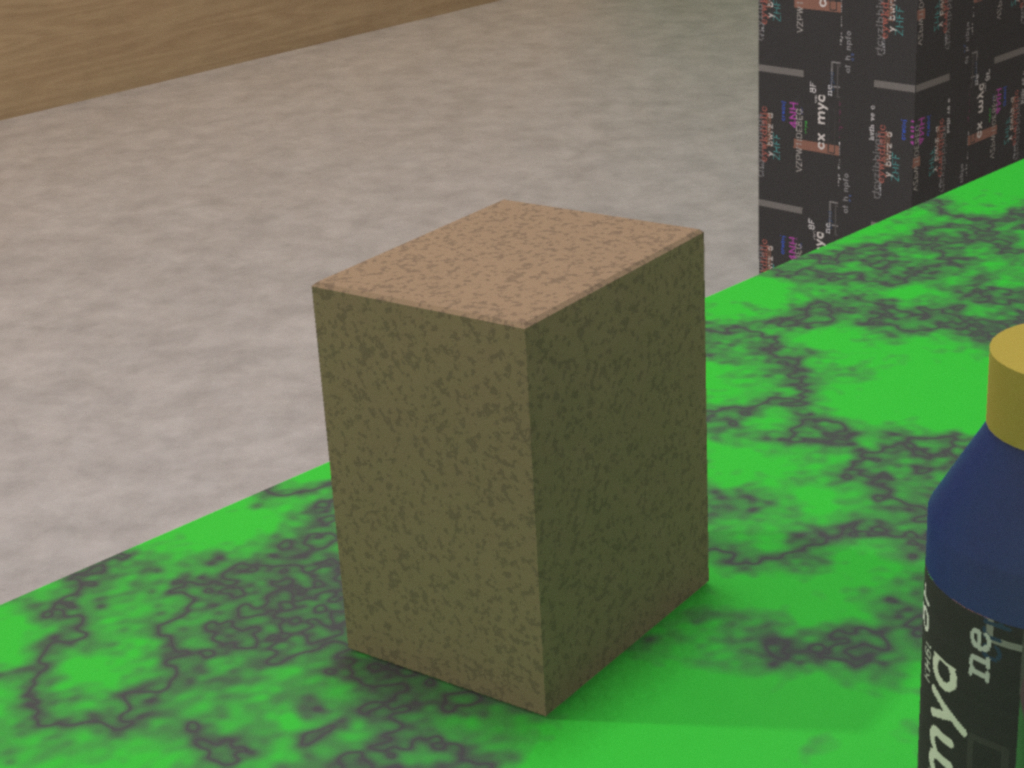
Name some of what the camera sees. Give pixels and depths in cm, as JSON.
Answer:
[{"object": "box", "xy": [517, 444], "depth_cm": 35.4}]

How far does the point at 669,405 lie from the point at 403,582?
7.0 centimetres

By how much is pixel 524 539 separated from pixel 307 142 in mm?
3150

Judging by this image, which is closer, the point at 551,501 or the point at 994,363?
the point at 994,363

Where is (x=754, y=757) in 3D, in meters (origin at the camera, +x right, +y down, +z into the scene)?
(0.049, 0.075, 0.358)

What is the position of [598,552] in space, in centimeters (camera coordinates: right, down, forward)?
(1.8, 3.6, 38.0)

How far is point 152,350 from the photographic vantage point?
95.64 inches

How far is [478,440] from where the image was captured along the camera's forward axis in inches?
14.15

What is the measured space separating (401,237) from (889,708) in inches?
98.58

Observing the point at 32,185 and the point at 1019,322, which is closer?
the point at 1019,322

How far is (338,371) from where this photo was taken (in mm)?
377

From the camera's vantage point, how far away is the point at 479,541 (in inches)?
14.53

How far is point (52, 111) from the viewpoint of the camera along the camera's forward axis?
12.516 feet

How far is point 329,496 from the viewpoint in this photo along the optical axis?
1.580 feet

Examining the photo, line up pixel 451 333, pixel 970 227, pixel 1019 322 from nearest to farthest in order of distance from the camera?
pixel 451 333 < pixel 1019 322 < pixel 970 227

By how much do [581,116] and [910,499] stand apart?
3110 millimetres

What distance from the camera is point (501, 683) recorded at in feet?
1.245

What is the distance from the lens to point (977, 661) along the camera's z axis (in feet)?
0.969
